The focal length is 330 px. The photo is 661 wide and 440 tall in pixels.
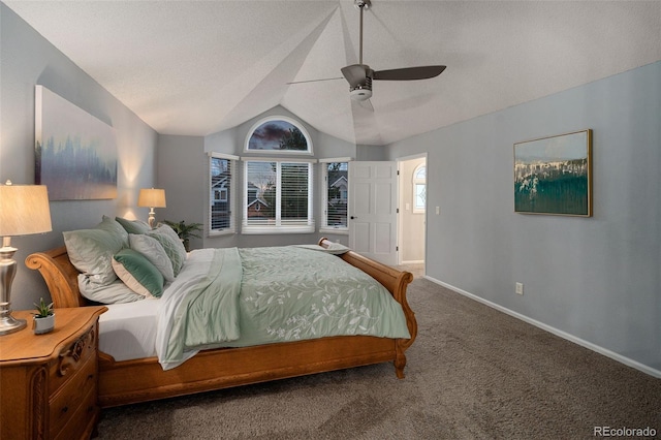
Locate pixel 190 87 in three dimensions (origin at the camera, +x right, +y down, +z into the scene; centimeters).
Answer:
(-155, -147, 369)

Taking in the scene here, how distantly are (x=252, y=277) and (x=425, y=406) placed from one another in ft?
4.80

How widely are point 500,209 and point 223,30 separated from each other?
3464mm

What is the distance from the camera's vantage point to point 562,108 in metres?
3.20

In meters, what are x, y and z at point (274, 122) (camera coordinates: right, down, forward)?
(-1.10, -1.91, 6.50)

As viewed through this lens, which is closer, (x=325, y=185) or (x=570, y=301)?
(x=570, y=301)

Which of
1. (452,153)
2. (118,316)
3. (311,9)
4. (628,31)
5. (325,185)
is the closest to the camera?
(118,316)

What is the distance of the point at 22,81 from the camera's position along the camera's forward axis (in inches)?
78.2

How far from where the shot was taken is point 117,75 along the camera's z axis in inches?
118

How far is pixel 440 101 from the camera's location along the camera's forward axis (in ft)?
13.9

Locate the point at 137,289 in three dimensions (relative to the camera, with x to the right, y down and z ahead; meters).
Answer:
(-1.22, 0.44, 2.11)

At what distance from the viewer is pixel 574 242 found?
3109 millimetres

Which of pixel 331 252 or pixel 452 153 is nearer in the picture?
pixel 331 252

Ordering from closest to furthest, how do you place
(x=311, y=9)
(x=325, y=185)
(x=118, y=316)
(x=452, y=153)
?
1. (x=118, y=316)
2. (x=311, y=9)
3. (x=452, y=153)
4. (x=325, y=185)

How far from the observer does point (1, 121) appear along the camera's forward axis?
72.2 inches

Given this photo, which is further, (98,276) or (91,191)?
(91,191)

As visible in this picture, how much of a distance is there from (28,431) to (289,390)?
139 cm

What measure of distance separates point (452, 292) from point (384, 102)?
2.80 metres

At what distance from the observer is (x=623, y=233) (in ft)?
8.93

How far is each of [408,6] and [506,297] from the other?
3.20 m

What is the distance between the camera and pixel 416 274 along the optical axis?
5691 millimetres

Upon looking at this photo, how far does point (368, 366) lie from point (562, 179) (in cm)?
252

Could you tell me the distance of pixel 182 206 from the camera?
5.55 metres
